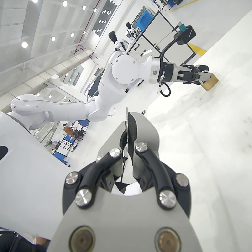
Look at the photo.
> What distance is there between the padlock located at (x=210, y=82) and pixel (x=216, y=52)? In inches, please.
7.0 in
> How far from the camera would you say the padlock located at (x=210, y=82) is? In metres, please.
0.341 m
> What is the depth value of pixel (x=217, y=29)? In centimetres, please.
167.4 cm
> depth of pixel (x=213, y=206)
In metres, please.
0.206 m
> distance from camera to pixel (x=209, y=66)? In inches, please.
15.9 in
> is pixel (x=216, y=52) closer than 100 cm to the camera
Yes
